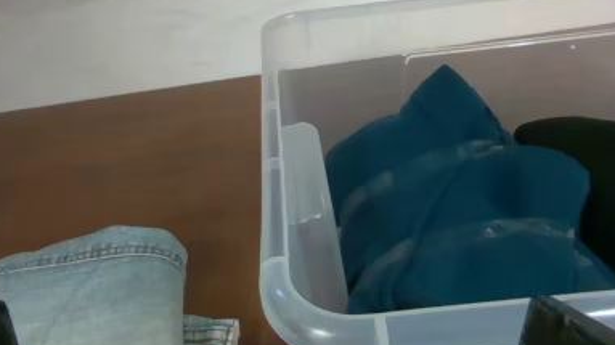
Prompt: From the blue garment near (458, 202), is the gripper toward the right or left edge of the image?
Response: left

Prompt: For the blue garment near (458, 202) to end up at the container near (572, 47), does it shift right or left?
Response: right

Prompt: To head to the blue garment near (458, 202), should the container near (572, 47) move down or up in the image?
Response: down

